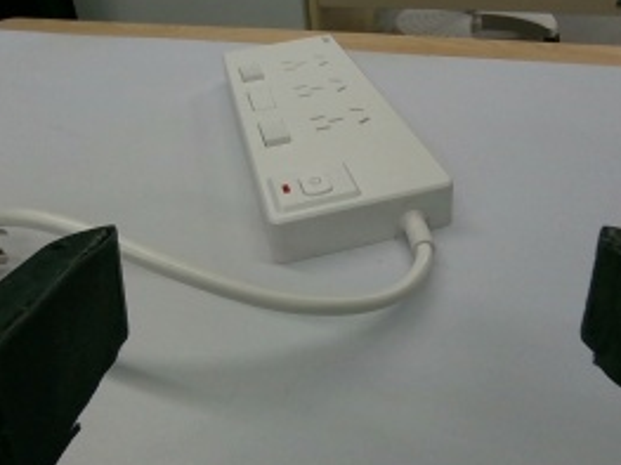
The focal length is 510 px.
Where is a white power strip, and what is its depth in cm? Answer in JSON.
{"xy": [345, 171], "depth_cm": 24.4}
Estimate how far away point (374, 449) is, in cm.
16.4
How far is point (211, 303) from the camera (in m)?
0.221
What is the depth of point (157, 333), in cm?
21.0
